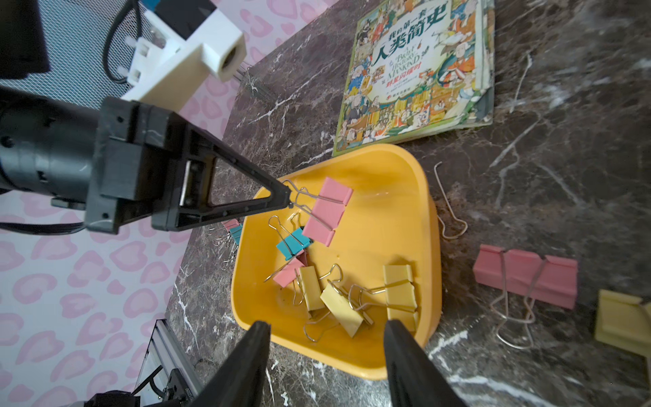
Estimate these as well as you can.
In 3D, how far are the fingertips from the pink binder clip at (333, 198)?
Approximately 10.8 centimetres.

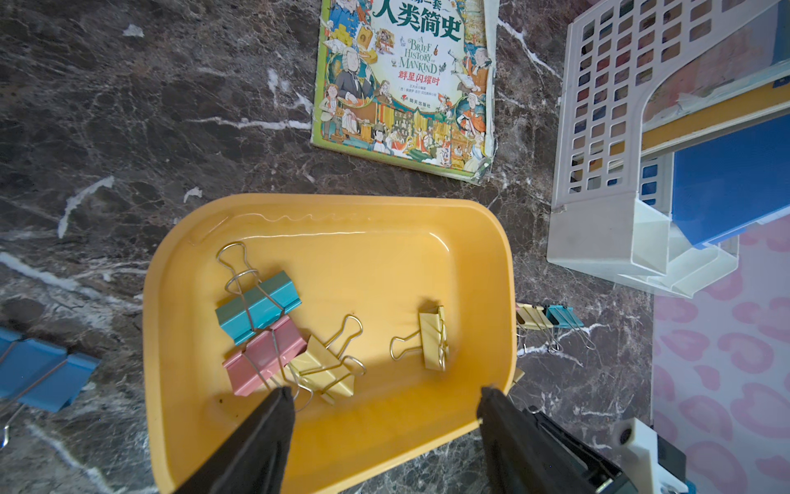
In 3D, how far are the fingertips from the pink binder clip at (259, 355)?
Approximately 12.8 centimetres.

